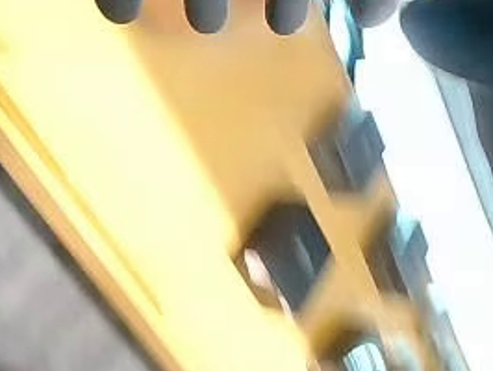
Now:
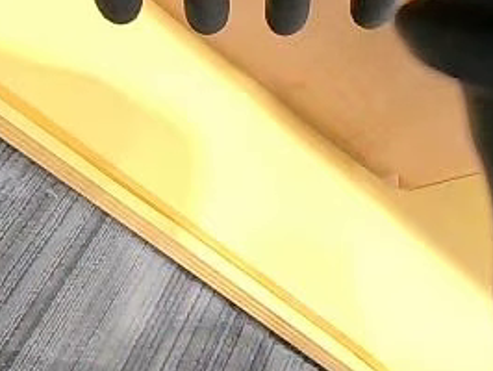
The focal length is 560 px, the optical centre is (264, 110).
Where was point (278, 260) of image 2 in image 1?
out of view
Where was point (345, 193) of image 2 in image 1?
out of view
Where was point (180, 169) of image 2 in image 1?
out of view
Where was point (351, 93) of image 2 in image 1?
out of view
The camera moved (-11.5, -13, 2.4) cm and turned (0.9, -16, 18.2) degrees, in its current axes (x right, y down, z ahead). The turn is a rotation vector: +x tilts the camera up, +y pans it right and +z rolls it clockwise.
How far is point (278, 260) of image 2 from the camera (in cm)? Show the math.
Same point in image 1: out of view, so can't triangulate
Depth ≈ 44.8 cm
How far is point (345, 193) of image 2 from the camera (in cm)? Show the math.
Same point in image 1: out of view, so can't triangulate
Depth ≈ 49.5 cm
